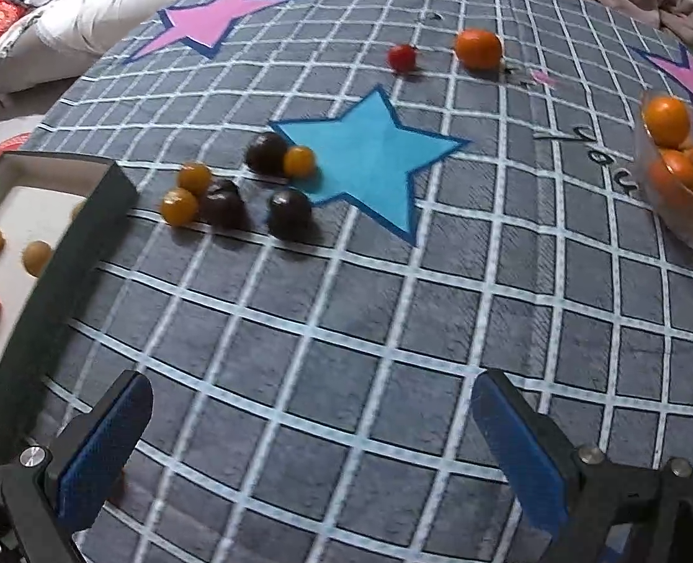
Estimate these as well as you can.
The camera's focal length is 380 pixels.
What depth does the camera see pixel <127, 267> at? 20.6 cm
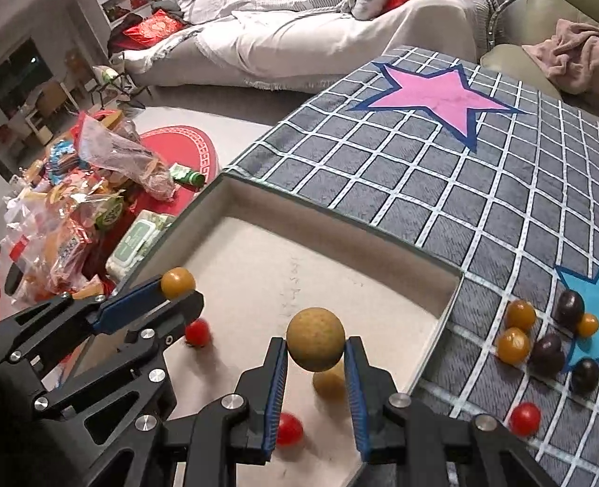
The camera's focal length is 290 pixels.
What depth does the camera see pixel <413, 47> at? 40.8 cm
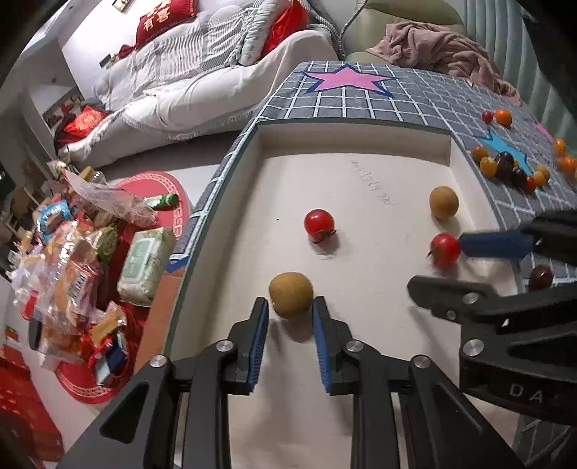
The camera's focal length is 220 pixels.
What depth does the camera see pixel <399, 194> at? 16.4 cm
